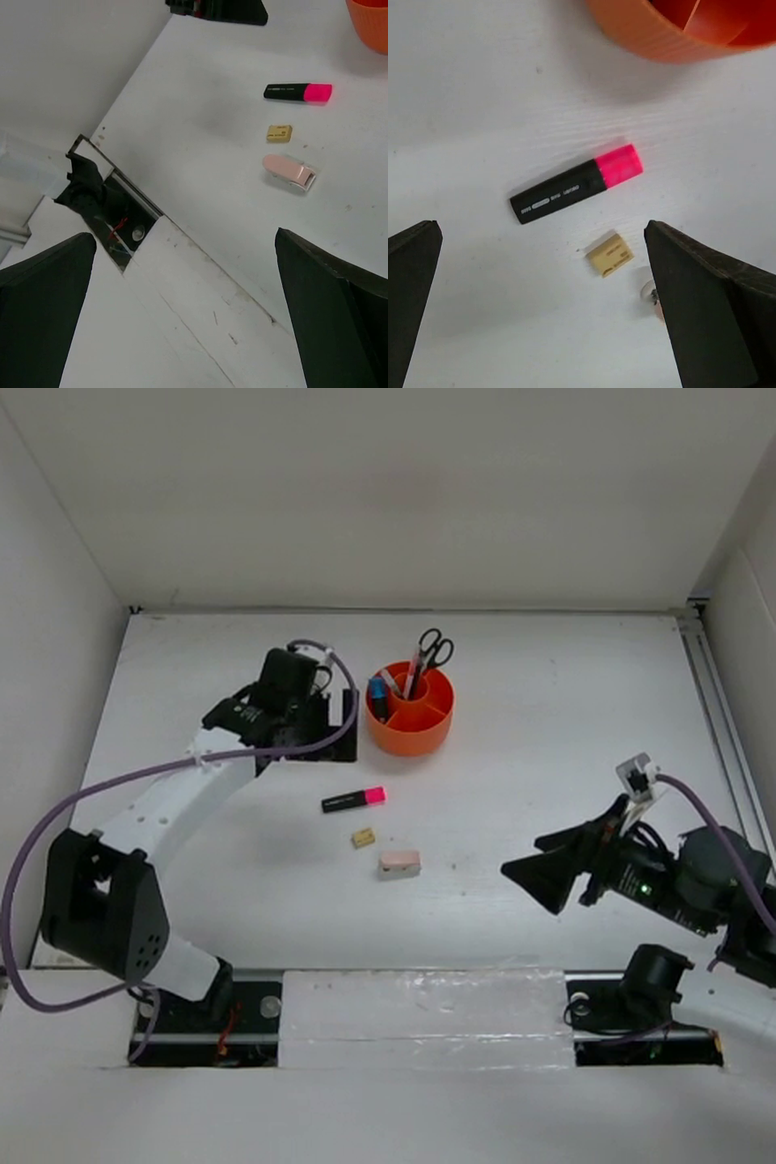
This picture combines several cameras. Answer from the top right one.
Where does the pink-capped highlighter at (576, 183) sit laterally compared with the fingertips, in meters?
0.021 meters to the right
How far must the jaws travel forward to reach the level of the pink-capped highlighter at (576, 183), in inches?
3.4 inches
